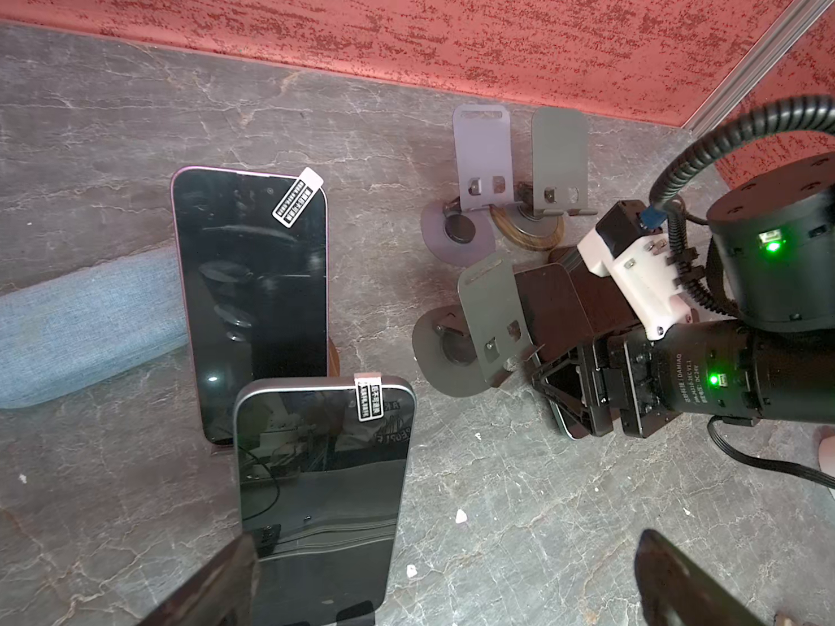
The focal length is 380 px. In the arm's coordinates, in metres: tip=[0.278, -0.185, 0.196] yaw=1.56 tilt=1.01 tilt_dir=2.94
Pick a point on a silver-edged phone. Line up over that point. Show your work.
Silver-edged phone: pixel (319, 498)
Going straight down, the gripper lands at: (370, 563)
Offset right in the picture ≈ -0.030 m
Offset up in the picture ≈ 0.024 m
Picture right, in the arm's axes = (cos(yaw), sin(yaw)) = (cos(1.56), sin(1.56)) = (0.011, 1.000)
Picture up, in the arm's axes = (-sin(yaw), cos(yaw)) = (-1.000, 0.011)
Move = offset right · picture right + offset up · picture up = -0.030 · (0.011, 1.000) + 0.024 · (-1.000, 0.011) = (-0.024, -0.030) m
New position = tip + move = (0.278, -0.185) + (-0.024, -0.030) = (0.254, -0.215) m
Distance to move = √((-0.024)² + (-0.030)²) = 0.038 m
Lined up before moving (within 0.02 m)? 0.038 ≥ 0.02, so no
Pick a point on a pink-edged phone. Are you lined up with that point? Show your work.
Pink-edged phone: pixel (251, 295)
Going straight down, the gripper lands at: (370, 563)
Offset right in the picture ≈ -0.080 m
Offset up in the picture ≈ 0.118 m
Picture right, in the arm's axes = (cos(yaw), sin(yaw)) = (cos(1.56), sin(1.56)) = (0.011, 1.000)
Picture up, in the arm's axes = (-sin(yaw), cos(yaw)) = (-1.000, 0.011)
Move = offset right · picture right + offset up · picture up = -0.080 · (0.011, 1.000) + 0.118 · (-1.000, 0.011) = (-0.119, -0.079) m
New position = tip + move = (0.278, -0.185) + (-0.119, -0.079) = (0.159, -0.264) m
Distance to move = √((-0.119)² + (-0.079)²) = 0.143 m
Lined up (within 0.02 m)? 0.143 ≥ 0.02, so no
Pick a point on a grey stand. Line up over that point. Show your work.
Grey stand: pixel (494, 323)
Going straight down, the gripper lands at: (370, 563)
Offset right in the picture ≈ 0.074 m
Offset up in the picture ≈ 0.143 m
Picture right, in the arm's axes = (cos(yaw), sin(yaw)) = (cos(1.56), sin(1.56)) = (0.011, 1.000)
Picture up, in the arm's axes = (-sin(yaw), cos(yaw)) = (-1.000, 0.011)
Move = offset right · picture right + offset up · picture up = 0.074 · (0.011, 1.000) + 0.143 · (-1.000, 0.011) = (-0.142, 0.076) m
New position = tip + move = (0.278, -0.185) + (-0.142, 0.076) = (0.136, -0.109) m
Distance to move = √((-0.142)² + 0.076²) = 0.161 m
Lined up before moving (within 0.02 m)? 0.161 ≥ 0.02, so no
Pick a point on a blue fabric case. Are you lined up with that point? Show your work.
Blue fabric case: pixel (62, 340)
Going straight down, the gripper lands at: (370, 563)
Offset right in the picture ≈ -0.188 m
Offset up in the picture ≈ 0.110 m
Picture right, in the arm's axes = (cos(yaw), sin(yaw)) = (cos(1.56), sin(1.56)) = (0.011, 1.000)
Picture up, in the arm's axes = (-sin(yaw), cos(yaw)) = (-1.000, 0.011)
Move = offset right · picture right + offset up · picture up = -0.188 · (0.011, 1.000) + 0.110 · (-1.000, 0.011) = (-0.112, -0.187) m
New position = tip + move = (0.278, -0.185) + (-0.112, -0.187) = (0.166, -0.372) m
Distance to move = √((-0.112)² + (-0.187)²) = 0.218 m
Lined up (within 0.02 m)? 0.218 ≥ 0.02, so no
